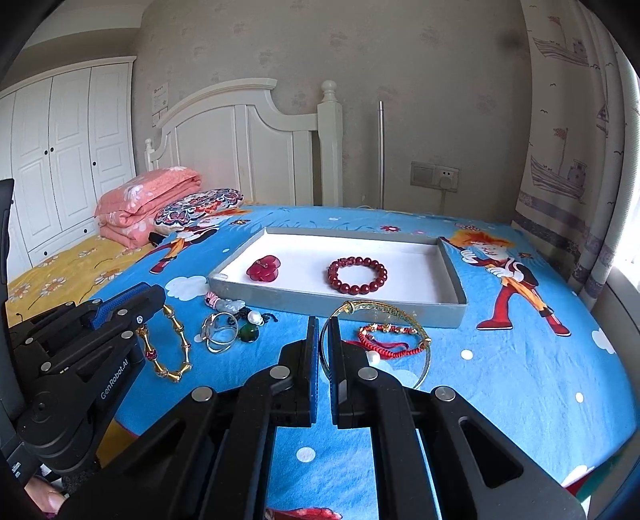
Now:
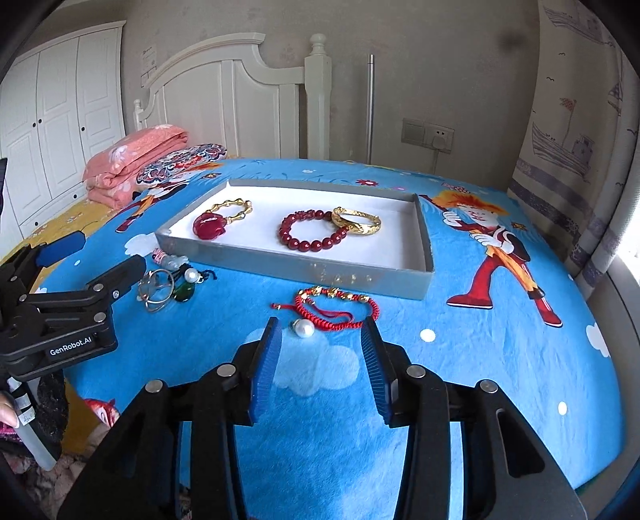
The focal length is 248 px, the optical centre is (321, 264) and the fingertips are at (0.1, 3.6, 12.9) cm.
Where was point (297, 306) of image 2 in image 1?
[361, 341]
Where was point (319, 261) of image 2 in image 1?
[371, 302]
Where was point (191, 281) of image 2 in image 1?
[254, 323]
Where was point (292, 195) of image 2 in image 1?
[328, 243]
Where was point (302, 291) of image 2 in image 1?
[362, 328]
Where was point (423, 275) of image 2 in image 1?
[457, 307]
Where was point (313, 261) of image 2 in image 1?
[365, 302]
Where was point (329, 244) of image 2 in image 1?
[375, 287]
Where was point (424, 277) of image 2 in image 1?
[458, 308]
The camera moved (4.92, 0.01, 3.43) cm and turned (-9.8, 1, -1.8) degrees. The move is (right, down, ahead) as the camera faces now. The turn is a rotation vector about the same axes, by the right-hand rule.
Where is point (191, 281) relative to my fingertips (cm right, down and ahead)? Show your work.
Match in image 1: (254, 323)
Lens distortion: too large to triangulate
Estimated depth ~ 20.8 cm
Right of the camera ~ -12.2 cm
Down from the camera ~ 1.6 cm
From the fingertips = (right, down, depth) - fingertips = (-12.2, 1.6, 20.8) - (0.1, 3.6, 12.9) = (-12.3, -2.0, 7.9) cm
Between the fingers? no
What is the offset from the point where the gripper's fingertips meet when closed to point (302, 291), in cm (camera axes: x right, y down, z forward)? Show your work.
Match in image 1: (362, 328)
Lens distortion: small
Without the rotation = (362, 328) rotated by (9.8, -1, 1.8) degrees = (355, 285)
Parallax in x = 355 - 302 = 53 px
Pixels from centre = 355 - 321 = 34 px
Depth = (focal length * move right - pixels from centre * move ahead) / parallax = (248 * 4.92 - 34 * 3.43) / 53 = (1220.16 - 116.62) / 53 = 1103.54 / 53 = 20.8 cm
Right of the camera = (x - centre x) * depth / focal length = (302 - 321) * 20.8 / 248 = -1.6 cm
Down from the camera = (y - centre y) * depth / focal length = (291 - 264) * 20.8 / 248 = 2.3 cm
From the fingertips = (right, down, depth) - fingertips = (-1.6, 2.3, 20.8) - (0.1, 3.6, 12.9) = (-1.7, -1.3, 7.9) cm
Between the fingers? no
